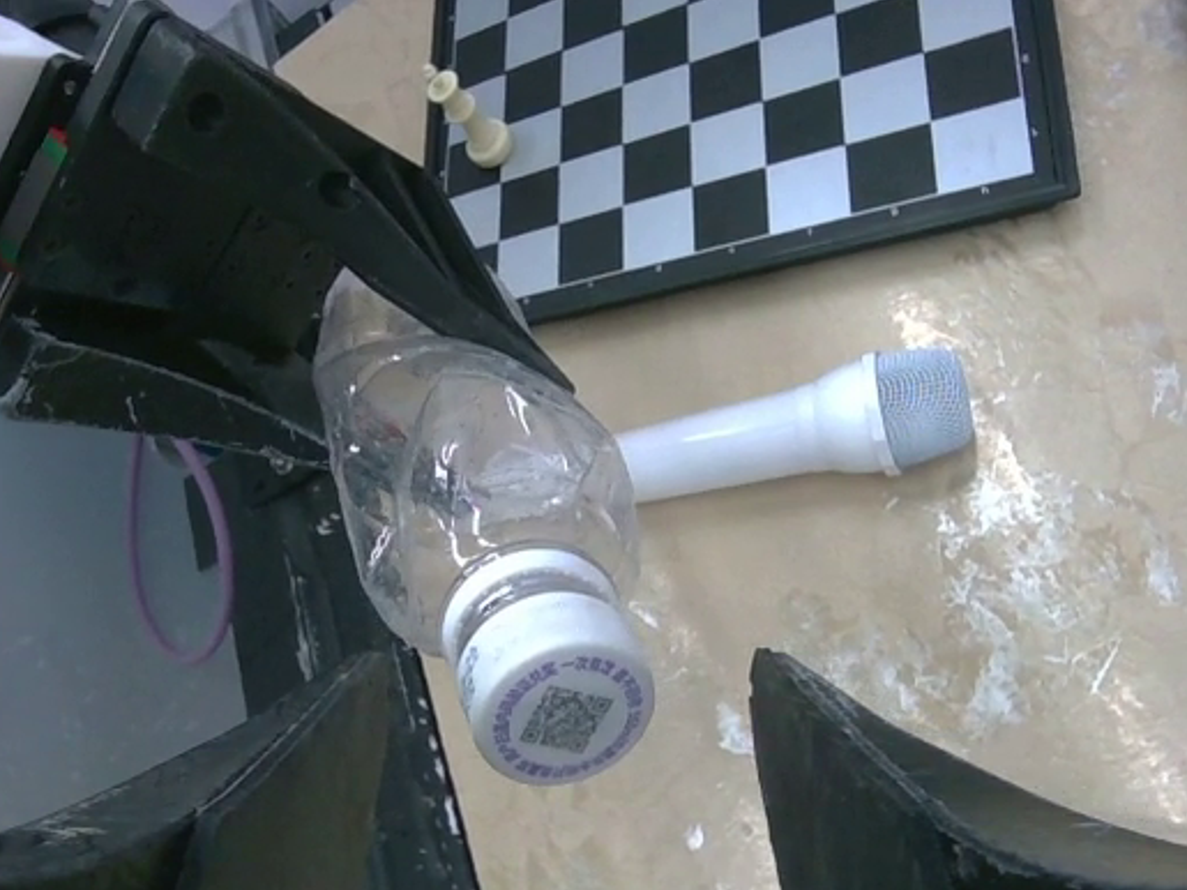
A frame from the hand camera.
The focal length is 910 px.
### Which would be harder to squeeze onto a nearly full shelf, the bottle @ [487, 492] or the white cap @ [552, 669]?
the bottle

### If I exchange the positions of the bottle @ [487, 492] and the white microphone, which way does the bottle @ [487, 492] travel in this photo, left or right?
right

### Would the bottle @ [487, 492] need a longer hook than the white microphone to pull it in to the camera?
no

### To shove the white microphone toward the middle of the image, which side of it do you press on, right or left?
right

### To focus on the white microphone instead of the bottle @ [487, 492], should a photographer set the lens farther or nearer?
farther

